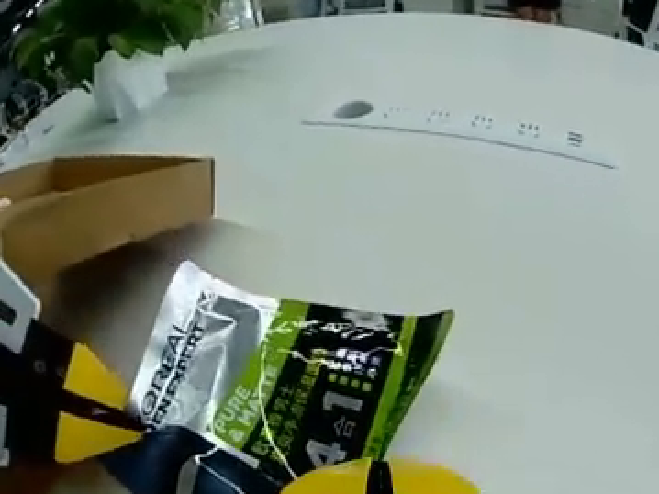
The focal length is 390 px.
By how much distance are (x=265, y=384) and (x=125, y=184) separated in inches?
5.07

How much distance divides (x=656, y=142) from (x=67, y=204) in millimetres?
456

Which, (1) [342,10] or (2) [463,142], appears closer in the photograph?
(2) [463,142]

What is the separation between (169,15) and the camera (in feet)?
1.622

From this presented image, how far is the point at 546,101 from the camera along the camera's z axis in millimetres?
339

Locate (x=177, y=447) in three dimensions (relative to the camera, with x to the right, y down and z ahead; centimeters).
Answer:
(-7.0, 8.4, 14.4)

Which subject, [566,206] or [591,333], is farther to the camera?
[566,206]

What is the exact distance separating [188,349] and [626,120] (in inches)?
17.16

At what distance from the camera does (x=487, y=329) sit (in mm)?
171

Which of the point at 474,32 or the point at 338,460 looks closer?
the point at 338,460

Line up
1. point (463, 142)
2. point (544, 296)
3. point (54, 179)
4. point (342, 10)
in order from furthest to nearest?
point (342, 10) → point (54, 179) → point (463, 142) → point (544, 296)

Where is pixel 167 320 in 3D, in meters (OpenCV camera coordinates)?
(-0.088, 0.037, 0.194)

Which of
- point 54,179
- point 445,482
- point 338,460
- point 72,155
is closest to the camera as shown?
point 445,482

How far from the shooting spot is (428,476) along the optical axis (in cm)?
8.2

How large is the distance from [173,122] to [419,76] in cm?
32.9

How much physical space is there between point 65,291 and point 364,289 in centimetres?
25.4

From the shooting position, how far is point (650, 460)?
10.1 centimetres

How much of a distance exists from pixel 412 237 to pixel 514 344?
9.0 cm

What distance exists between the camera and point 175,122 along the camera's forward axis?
19.22 inches

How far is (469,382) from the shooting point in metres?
0.154

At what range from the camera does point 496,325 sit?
17.1 cm

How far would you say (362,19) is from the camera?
782 mm

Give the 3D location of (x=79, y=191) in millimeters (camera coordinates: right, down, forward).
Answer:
(-124, -30, 162)
